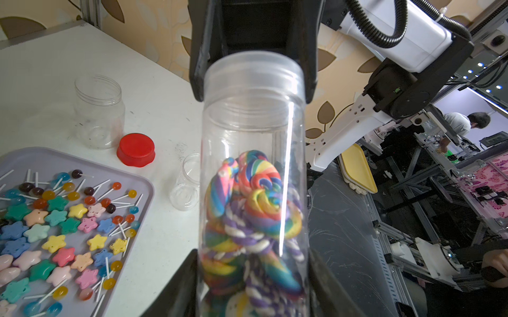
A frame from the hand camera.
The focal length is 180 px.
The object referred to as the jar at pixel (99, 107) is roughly 0.14 m long.
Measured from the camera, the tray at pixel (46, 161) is 0.31 m away.
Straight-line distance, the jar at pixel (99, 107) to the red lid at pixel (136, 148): 0.10 m.
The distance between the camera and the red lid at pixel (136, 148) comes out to 0.38 m.
